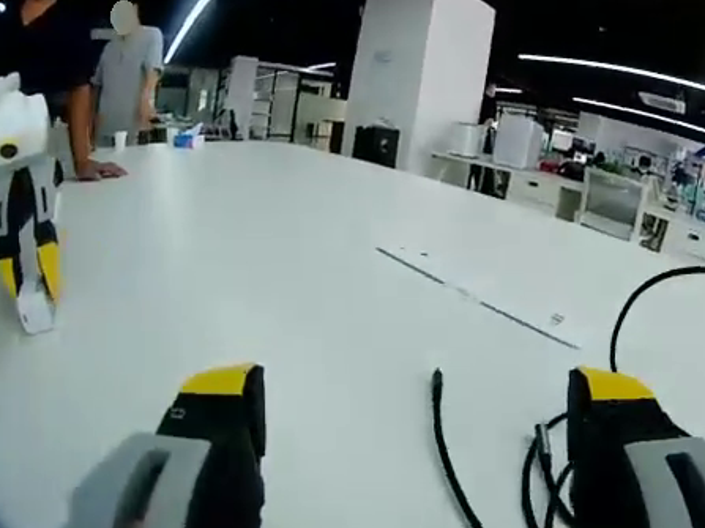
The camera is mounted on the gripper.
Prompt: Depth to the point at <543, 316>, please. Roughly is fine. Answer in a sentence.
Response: In this image, the depth of the point at <543, 316> is roughly 13 inches.

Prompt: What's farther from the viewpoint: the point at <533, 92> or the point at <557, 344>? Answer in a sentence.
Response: Comparing the point at <533, 92> with the point at <557, 344>, the object at greater depth is the point at <533, 92>.

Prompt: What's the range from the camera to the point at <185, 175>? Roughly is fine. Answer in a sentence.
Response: The point at <185, 175> is at a depth of 32 inches.

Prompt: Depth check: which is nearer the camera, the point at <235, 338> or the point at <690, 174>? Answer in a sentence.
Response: Between the point at <235, 338> and the point at <690, 174>, the one that comes first in depth is the point at <235, 338>.

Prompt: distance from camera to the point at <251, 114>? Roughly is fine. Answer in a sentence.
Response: The distance from the camera to the point at <251, 114> is 243 inches.

